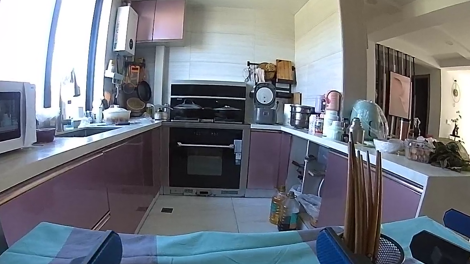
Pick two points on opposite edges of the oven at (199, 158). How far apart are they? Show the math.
Real size ≈ 84.2 cm
Edges: (167, 158), (247, 159)
Apparent size = √((247 - 167)² + (159 - 158)²) = 80 px
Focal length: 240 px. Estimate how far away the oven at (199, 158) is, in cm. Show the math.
Distance from the camera = focal length · real size / apparent size = 240 · 84.2 / 80 = 252.6 cm
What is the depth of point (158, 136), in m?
2.42
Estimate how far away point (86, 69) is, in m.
2.00
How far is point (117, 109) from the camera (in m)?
1.96
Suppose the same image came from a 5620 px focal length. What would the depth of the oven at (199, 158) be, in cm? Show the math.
Distance from the camera = focal length · real size / apparent size = 5620 · 84.2 / 80 = 5915.1 cm
